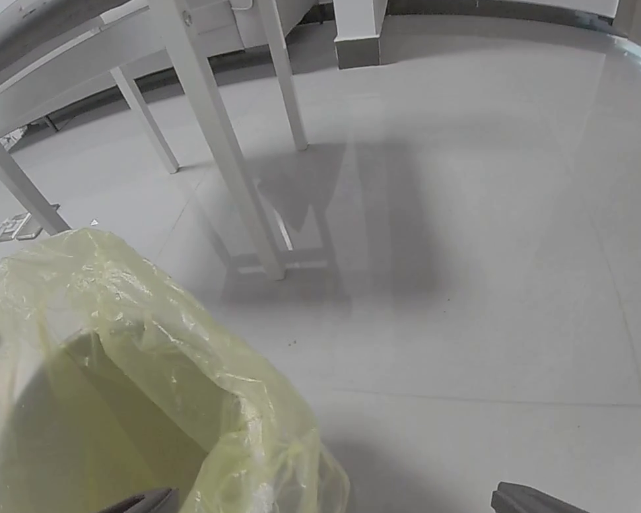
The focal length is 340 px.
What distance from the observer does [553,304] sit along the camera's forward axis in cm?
42.1

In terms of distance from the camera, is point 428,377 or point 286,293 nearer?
point 428,377

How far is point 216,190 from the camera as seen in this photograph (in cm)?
74.2

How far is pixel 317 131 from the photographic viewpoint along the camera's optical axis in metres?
0.828

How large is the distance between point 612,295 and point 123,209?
39.67 inches

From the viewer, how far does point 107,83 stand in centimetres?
120.4

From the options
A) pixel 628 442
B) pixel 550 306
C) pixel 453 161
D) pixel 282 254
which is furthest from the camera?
pixel 453 161

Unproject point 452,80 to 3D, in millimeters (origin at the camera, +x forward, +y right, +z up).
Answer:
(928, 374, 524)

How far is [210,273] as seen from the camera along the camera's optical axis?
580 millimetres

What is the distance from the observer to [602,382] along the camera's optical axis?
33.4 cm

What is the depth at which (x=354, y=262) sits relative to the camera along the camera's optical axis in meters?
0.533

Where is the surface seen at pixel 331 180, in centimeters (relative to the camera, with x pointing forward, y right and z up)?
(68.3, 2.1, 15.1)

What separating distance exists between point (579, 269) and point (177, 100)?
4.452 ft

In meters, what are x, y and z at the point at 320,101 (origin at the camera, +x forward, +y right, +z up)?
(0.942, -0.002, 0.436)

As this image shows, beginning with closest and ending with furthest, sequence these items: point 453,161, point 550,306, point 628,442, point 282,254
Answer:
point 628,442 < point 550,306 < point 282,254 < point 453,161

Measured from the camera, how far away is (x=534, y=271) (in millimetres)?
462

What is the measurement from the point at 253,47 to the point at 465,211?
2.964ft

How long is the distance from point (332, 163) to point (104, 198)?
0.621 m

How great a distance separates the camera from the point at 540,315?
1.359 ft

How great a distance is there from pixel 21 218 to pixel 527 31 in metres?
2.065

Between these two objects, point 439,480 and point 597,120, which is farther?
point 597,120

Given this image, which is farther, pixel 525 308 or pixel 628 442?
pixel 525 308

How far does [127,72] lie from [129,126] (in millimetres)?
580
